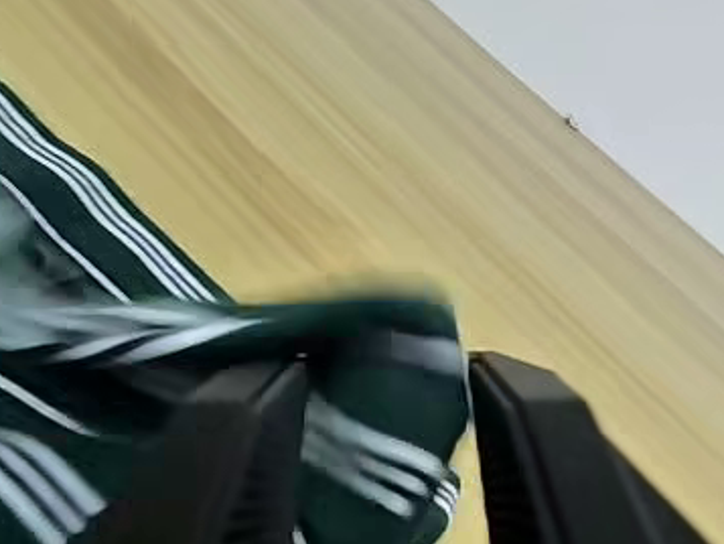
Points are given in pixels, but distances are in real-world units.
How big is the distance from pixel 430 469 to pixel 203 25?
10.60 inches

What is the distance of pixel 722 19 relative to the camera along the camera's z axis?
1.290ft

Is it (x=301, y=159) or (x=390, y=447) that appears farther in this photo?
(x=301, y=159)

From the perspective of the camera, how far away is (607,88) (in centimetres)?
44.7

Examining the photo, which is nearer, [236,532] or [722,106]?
[236,532]

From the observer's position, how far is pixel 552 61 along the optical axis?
466 millimetres

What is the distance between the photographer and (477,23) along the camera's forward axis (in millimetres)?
493

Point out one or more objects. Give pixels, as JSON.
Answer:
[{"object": "shirt", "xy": [372, 376]}]

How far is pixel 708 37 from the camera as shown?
400 millimetres

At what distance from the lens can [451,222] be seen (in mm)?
299

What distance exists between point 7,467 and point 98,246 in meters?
0.068

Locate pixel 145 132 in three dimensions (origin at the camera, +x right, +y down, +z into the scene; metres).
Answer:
(-0.078, -0.050, 0.230)

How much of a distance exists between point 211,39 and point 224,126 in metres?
0.071

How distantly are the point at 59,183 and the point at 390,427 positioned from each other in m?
0.139

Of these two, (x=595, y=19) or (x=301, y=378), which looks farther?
(x=595, y=19)

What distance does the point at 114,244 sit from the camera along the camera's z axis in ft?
0.607

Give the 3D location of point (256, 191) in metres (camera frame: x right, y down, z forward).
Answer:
(-0.040, -0.030, 0.238)

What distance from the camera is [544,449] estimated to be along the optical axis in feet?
0.221
